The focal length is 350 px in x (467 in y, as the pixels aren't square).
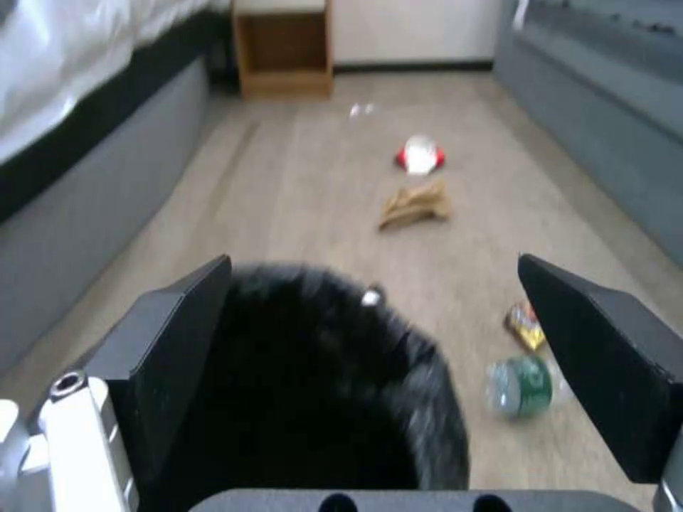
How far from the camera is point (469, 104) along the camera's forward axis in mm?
1455

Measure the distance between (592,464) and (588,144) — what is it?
0.789 m

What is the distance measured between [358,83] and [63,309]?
4.552 ft

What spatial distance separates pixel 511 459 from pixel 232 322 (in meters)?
0.398

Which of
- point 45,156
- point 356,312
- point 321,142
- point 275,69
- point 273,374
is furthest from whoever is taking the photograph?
point 275,69

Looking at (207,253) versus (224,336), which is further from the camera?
(207,253)

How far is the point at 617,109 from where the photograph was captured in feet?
2.832

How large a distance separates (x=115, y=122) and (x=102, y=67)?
117 millimetres

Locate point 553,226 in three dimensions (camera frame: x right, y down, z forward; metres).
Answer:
(0.510, -0.062, 0.845)

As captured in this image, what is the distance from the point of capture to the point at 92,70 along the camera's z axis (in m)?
0.666

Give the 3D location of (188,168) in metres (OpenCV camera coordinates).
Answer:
(-0.493, -0.217, 1.099)

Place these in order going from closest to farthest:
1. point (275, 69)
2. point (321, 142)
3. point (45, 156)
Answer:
point (45, 156) → point (321, 142) → point (275, 69)

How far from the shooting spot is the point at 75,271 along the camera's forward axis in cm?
69.4

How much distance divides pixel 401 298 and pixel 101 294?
618mm

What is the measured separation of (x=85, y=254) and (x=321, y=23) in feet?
4.233

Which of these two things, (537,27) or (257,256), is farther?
(537,27)

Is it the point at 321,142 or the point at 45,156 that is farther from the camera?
the point at 321,142

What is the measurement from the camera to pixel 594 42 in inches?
37.25

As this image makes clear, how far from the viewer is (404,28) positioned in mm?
1704

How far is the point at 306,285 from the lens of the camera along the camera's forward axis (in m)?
0.296

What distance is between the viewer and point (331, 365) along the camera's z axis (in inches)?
12.37

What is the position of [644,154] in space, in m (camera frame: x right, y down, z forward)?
(0.683, -0.181, 0.787)

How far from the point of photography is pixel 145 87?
2.951ft
